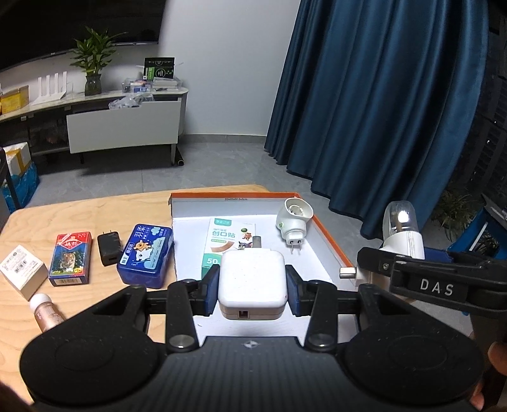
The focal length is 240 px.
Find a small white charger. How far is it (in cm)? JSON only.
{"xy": [252, 284], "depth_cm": 12.8}
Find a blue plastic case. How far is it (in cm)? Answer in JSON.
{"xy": [143, 262], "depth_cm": 26.1}
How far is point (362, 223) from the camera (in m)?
1.238
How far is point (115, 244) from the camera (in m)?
0.285
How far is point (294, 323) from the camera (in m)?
0.266
